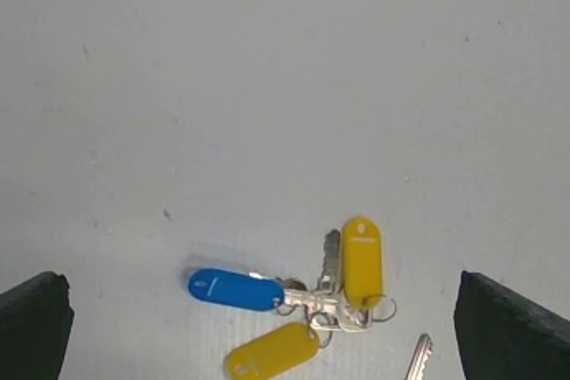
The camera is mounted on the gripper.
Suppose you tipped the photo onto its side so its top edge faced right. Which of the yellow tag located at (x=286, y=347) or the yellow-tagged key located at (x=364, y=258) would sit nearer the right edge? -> the yellow-tagged key
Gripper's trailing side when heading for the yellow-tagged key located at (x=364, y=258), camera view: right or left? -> left
